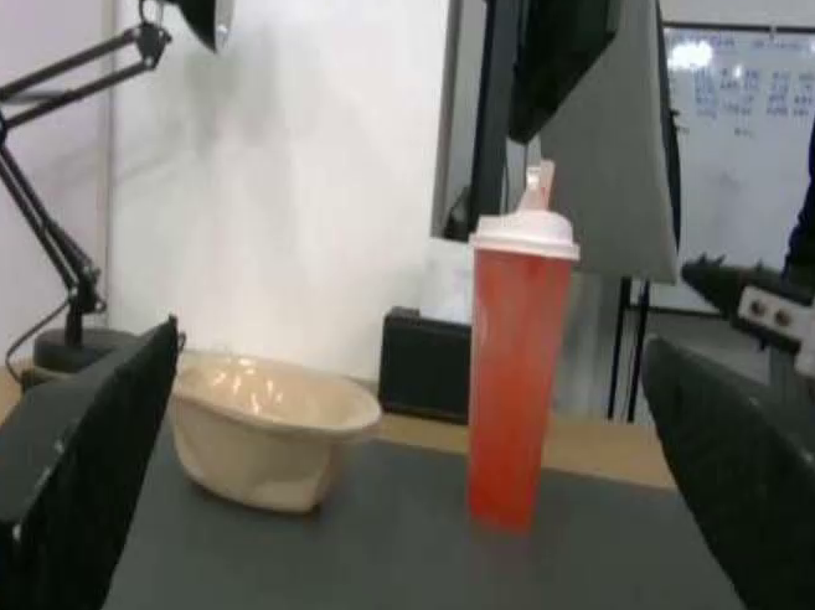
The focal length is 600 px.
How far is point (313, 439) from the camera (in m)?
0.437
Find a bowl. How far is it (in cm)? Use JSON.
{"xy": [264, 428], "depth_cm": 43.0}
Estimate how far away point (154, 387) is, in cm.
11.6
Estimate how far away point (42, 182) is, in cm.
96.8
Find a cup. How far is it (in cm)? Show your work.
Position in the image: (525, 252)
Edges: (472, 359), (558, 360)
Span in the image = √((558 - 472)² + (360 - 359)²) = 86 px
True span ≈ 6.6 cm
Distance = focal length × true span / span in the image = 600 × 6.6 / 86 = 46.0 cm
